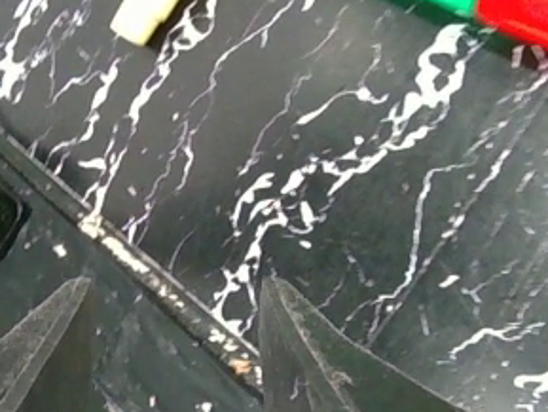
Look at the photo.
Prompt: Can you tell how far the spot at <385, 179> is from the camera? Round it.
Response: About 16 in

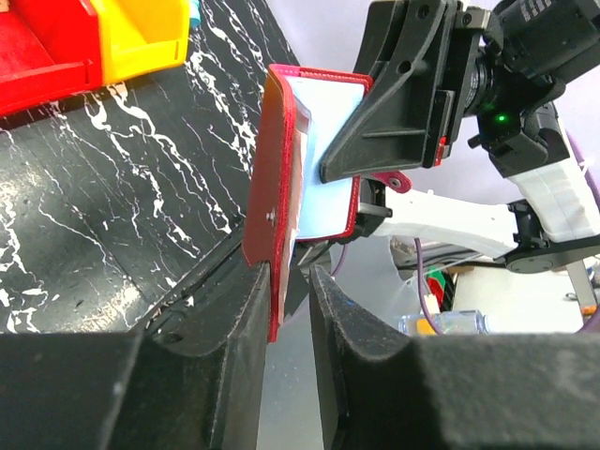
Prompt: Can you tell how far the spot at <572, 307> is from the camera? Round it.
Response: About 94 in

